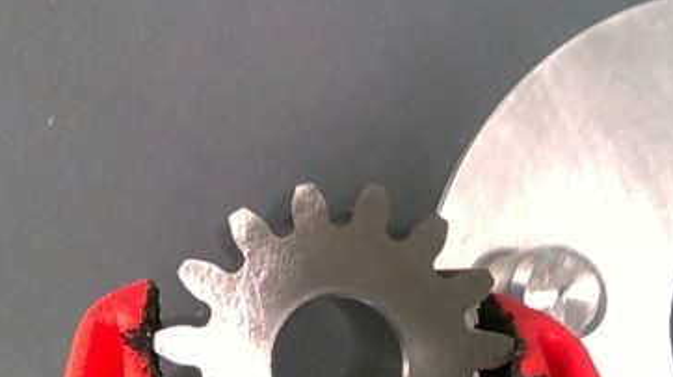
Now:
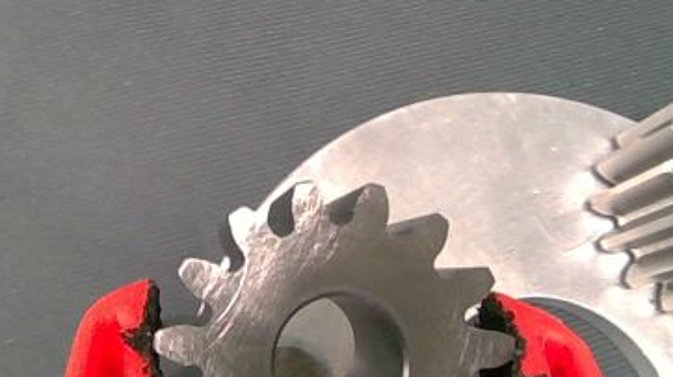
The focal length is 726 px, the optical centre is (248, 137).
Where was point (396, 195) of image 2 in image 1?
[631, 102]
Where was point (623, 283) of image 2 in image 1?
out of view
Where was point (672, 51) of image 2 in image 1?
out of view
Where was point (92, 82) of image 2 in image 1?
out of view
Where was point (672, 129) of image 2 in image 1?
out of view
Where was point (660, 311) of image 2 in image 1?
out of view
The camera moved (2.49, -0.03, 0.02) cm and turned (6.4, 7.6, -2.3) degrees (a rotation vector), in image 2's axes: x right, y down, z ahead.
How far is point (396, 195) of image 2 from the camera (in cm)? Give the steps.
Match in image 1: (631, 102)
Lens distortion: small
With the camera's turn undone = (631, 102) rotated by (-6.4, -7.6, 2.3) degrees = (515, 196)
Parallax in x = 515 − 396 = 119 px
Pixels from centre = 515 − 248 = 267 px
Depth = (focal length × move right − pixels from centre × move ahead) ÷ parallax = (726 × 2.49 − 267 × 0.02) ÷ 119 = (1807.74 − 5.34) ÷ 119 = 1802.4 ÷ 119 = 15.1 cm
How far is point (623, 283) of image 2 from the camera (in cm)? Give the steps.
Match in image 1: out of view, so can't triangulate
Estimated depth ≈ 14.3 cm
